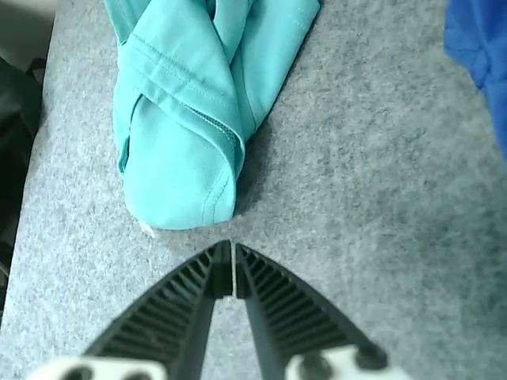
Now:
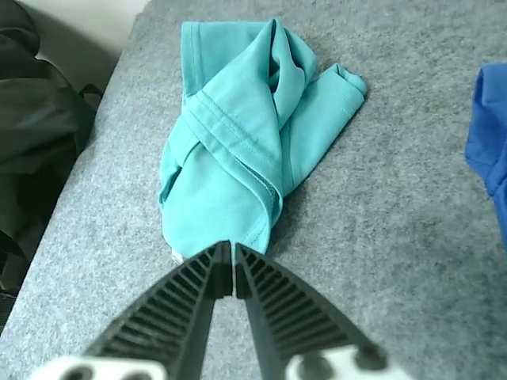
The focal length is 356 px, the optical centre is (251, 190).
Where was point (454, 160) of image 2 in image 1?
[432, 56]
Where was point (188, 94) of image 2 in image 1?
[123, 42]
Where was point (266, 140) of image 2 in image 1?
[214, 76]
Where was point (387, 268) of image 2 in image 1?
[371, 197]
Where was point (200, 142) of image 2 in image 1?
[142, 94]
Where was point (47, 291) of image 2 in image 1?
[32, 285]
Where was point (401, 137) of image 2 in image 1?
[368, 41]
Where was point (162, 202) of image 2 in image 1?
[123, 171]
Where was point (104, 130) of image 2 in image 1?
[54, 104]
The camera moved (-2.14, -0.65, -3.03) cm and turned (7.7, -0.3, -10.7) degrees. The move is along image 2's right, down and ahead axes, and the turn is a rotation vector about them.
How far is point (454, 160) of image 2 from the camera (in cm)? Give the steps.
Same point in image 1: (432, 56)
Lens distortion: small
With the camera's turn undone = (432, 56) rotated by (-7.7, 0.3, 10.7) degrees = (445, 142)
Parallax in y = 142 - 160 = -18 px
Pixels from centre = 142 - 190 = -48 px
Depth = (focal length * move down - pixels from centre * move ahead) / parallax = (356 * (-0.65) - (-48) * (-3.03)) / (-18) = (-231.4 - 145.44) / (-18) = -376.84 / (-18) = 20.9 cm
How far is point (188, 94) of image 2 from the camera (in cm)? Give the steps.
Same point in image 1: (123, 42)
Lens distortion: small
With the camera's turn undone = (123, 42) rotated by (-7.7, 0.3, 10.7) degrees = (155, 76)
Parallax in x = 155 - 188 = -33 px
Pixels from centre = 155 - 251 = -96 px
Depth = (focal length * move right - pixels from centre * move ahead) / parallax = (356 * (-2.14) - (-96) * (-3.03)) / (-33) = (-761.84 - 290.88) / (-33) = -1052.72 / (-33) = 31.9 cm
